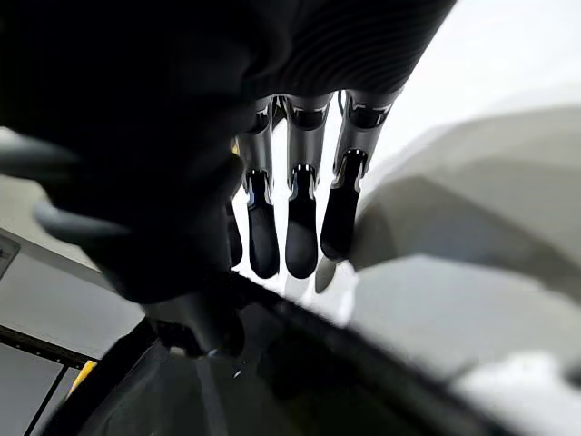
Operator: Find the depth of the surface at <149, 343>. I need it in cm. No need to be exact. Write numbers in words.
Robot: seven centimetres
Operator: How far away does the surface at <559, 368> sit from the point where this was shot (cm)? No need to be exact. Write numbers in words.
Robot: six centimetres
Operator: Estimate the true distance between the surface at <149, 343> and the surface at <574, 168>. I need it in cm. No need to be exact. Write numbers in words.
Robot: thirteen centimetres
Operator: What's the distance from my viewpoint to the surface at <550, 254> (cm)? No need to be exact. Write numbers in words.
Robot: seven centimetres
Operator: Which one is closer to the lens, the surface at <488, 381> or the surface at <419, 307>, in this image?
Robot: the surface at <488, 381>
